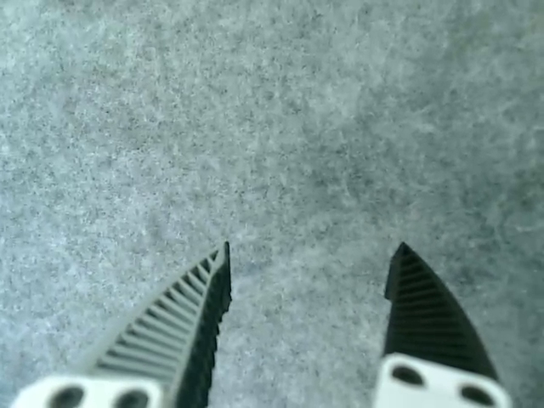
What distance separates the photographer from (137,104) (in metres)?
0.183

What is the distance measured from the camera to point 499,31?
153mm

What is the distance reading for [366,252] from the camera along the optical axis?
0.168 meters

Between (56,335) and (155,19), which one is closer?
(155,19)

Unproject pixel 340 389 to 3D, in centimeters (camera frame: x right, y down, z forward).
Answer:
(3.2, 8.3, 17.4)

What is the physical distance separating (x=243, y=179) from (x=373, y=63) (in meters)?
0.075

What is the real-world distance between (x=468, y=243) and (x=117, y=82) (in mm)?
174

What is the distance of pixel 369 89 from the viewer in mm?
163

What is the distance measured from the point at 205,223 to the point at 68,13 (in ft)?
0.403

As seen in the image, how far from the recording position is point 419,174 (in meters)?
0.162

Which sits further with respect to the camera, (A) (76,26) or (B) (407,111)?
(A) (76,26)

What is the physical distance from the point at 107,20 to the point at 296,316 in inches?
6.50

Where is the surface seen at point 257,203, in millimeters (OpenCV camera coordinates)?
(-6, -1, 176)

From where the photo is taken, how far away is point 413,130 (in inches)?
6.35

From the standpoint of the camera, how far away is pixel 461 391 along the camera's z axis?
7.2cm

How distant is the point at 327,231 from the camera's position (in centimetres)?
17.0

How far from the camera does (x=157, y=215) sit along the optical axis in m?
0.186

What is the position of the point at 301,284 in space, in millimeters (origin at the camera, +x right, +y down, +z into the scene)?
(14, 36, 174)

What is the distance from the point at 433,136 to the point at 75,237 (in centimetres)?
17.6

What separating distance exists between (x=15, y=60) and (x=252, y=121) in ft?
0.417

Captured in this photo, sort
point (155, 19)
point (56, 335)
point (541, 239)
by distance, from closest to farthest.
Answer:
point (541, 239) → point (155, 19) → point (56, 335)

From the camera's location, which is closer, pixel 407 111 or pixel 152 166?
pixel 407 111

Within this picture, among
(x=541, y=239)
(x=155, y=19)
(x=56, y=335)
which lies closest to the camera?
(x=541, y=239)
